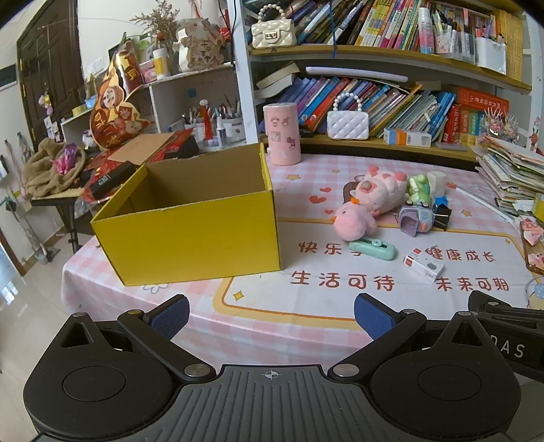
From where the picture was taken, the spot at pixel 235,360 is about 32 centimeters away.
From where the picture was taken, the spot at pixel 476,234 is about 36 centimeters away.
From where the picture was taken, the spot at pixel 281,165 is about 67 centimeters away.
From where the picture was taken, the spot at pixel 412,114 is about 65 centimeters away.
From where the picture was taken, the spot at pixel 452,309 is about 25 centimeters away.
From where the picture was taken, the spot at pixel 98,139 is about 83 centimeters away.
